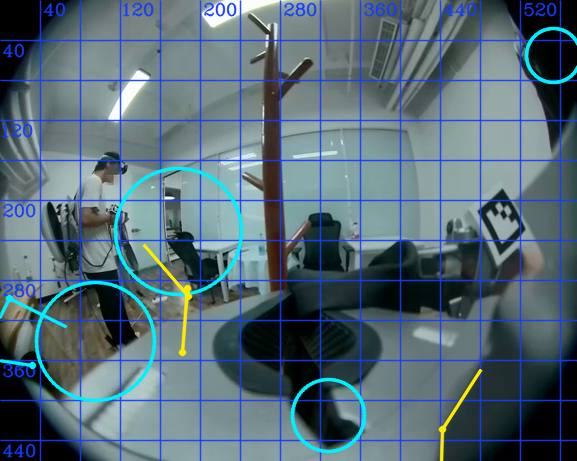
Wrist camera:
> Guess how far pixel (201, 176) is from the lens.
That's 2.40 meters.
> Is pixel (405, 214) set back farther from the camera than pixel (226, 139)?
no
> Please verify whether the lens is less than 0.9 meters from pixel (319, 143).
no
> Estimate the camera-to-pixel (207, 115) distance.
2.28 meters from the camera.
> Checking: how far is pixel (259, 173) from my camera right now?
Approximately 2.11 meters.
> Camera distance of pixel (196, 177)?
The depth is 2.43 meters.
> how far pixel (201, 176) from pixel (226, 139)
Looks like 0.88 meters.
